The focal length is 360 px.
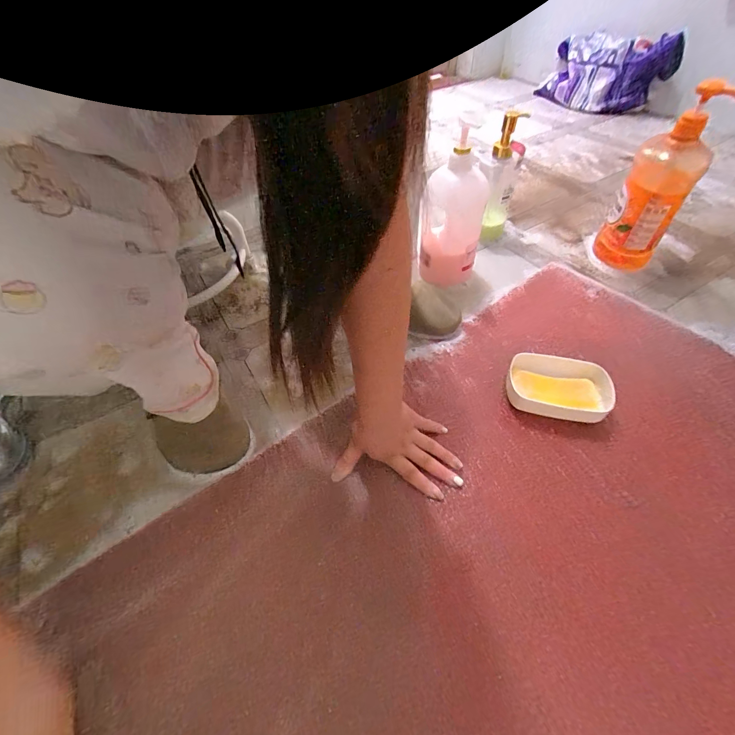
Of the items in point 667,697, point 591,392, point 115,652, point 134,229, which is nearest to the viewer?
point 134,229

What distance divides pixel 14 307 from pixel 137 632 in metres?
0.34

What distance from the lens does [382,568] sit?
0.37 m

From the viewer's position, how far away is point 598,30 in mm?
1033

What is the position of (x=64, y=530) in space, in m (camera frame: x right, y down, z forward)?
(-0.339, 0.182, 0.399)

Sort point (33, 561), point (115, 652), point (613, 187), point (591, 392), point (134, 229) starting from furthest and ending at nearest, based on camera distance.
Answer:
point (613, 187) → point (591, 392) → point (33, 561) → point (115, 652) → point (134, 229)

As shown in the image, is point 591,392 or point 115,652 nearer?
point 115,652

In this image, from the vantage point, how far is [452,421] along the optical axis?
47.3cm

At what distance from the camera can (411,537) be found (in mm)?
384

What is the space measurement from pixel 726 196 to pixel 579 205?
275 mm

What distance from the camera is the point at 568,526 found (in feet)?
1.24

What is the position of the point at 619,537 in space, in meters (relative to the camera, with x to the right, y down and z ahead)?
(0.257, 0.173, 0.364)

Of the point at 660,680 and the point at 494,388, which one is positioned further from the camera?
the point at 494,388

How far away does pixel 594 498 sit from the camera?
1.296 ft

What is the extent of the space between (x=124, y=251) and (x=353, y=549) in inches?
13.38

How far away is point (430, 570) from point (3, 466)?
509 millimetres

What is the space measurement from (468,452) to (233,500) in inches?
11.20

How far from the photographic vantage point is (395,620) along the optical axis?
34.5cm

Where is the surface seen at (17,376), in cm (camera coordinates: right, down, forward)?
(-17.2, 0.4, 17.6)

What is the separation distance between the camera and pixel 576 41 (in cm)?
107.0

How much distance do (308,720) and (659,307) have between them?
72.1 cm

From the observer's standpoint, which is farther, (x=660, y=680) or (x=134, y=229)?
(x=660, y=680)

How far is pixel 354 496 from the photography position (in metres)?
0.41
